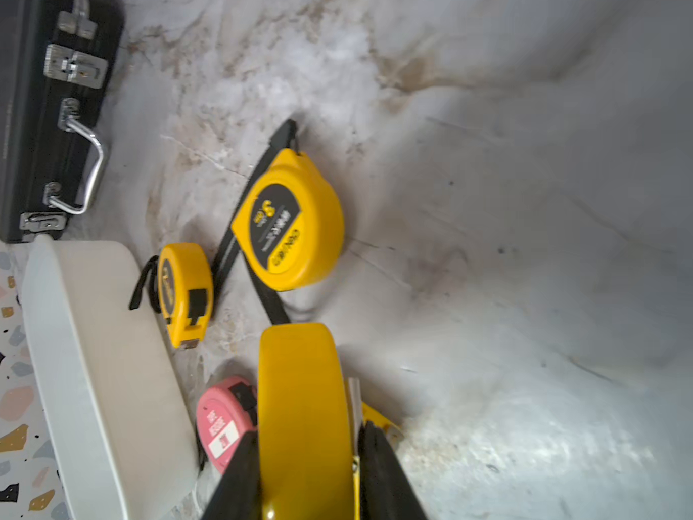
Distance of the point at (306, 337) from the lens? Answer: ~0.094 metres
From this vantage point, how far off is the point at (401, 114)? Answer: ~0.145 metres
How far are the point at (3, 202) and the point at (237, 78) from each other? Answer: ~0.329 metres
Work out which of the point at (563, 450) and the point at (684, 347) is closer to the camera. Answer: The point at (684, 347)
